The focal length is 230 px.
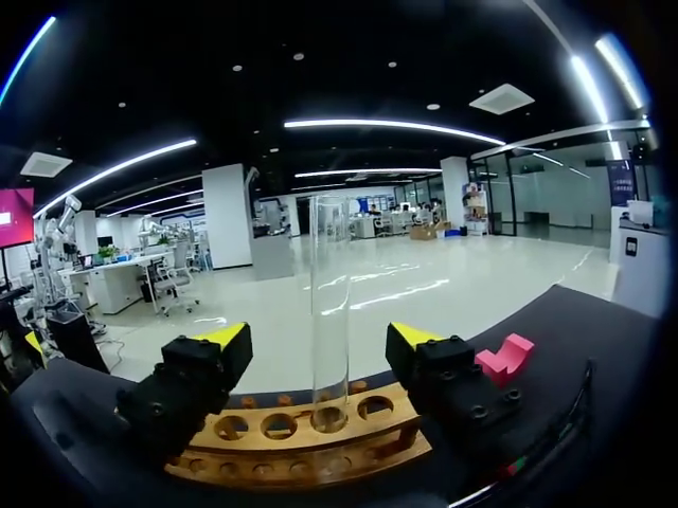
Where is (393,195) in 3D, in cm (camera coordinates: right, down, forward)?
(195.0, -147.3, 609.9)

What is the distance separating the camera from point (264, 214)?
5430 millimetres

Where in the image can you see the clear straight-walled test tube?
(331, 308)

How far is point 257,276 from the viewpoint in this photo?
3.629 m

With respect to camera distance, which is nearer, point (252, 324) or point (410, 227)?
point (252, 324)

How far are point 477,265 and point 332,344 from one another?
3783 millimetres

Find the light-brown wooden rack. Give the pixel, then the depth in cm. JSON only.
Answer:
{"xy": [297, 430], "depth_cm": 9.5}

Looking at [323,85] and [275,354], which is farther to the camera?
[323,85]

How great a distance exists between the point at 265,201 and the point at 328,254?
579.9 cm

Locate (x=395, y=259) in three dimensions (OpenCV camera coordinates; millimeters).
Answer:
(1282, 241, 3951)

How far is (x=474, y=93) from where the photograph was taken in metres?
2.474

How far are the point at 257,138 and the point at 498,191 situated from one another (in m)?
5.827

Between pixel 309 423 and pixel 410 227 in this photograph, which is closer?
pixel 309 423

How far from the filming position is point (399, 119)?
11.654 ft

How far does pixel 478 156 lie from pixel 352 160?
3674 mm

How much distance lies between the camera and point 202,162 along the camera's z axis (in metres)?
4.235

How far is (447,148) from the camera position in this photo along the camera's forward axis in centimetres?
492.0

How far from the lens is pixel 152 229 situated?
3421mm

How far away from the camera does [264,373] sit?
52.73 inches
